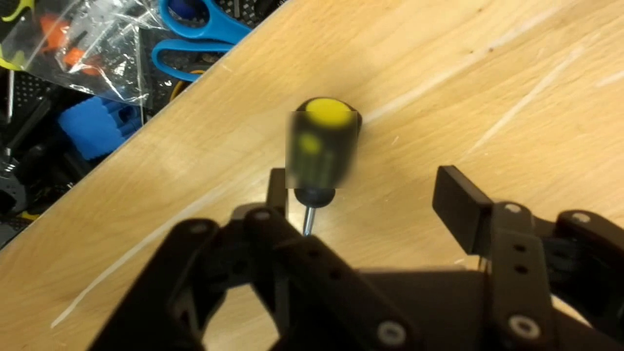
1. How far off is the surface at (536, 268) from the surface at (217, 52) (mm)?
272 mm
2. From where this photo was taken, how far away is the surface at (444, 207) (mm)?
147 mm
3. Measure the straight-line distance from the surface at (570, 58) to the surface at (45, 332). I need it in mm.
455 mm
4. distance camera the surface at (217, 52)
I need it in mm.
288 mm
5. Please tell me the depth of the surface at (105, 203) as seen from the camera. I need it in mm.
250 mm
6. Depth to the surface at (45, 332), please. I need it in mm.
335 mm
7. For this image, determine the depth of the surface at (169, 278). I need it in mm.
85 mm
8. Work out whether the surface at (536, 268) or the surface at (570, 58) is the more distant one.
The surface at (570, 58)
